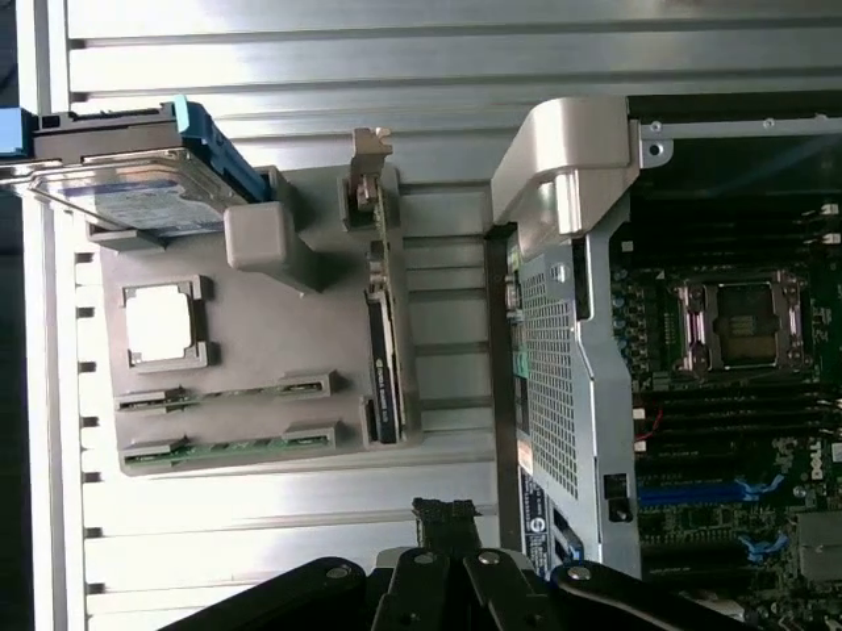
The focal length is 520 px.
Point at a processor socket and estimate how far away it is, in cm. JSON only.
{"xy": [741, 318], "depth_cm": 36.6}
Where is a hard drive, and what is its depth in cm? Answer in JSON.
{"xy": [159, 171], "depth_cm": 24.4}
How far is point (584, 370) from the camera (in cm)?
21.9
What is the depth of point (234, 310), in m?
0.369
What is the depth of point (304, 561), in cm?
37.3
